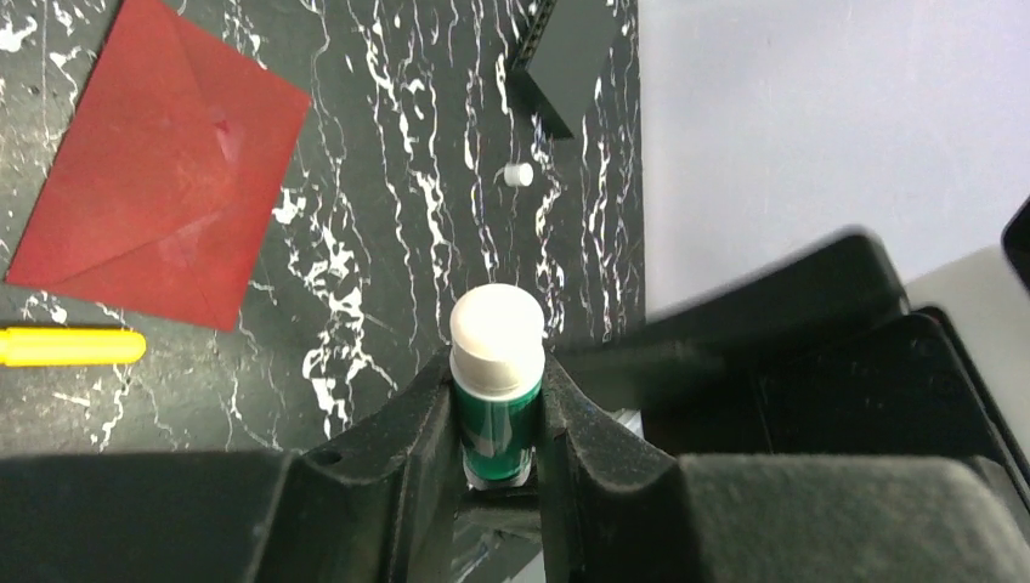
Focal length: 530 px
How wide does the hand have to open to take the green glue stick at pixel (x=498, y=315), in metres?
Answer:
0.017
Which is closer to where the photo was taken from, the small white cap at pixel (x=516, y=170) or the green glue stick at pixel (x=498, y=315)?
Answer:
green glue stick
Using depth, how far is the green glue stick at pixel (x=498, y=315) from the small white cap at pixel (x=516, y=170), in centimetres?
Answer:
42.9
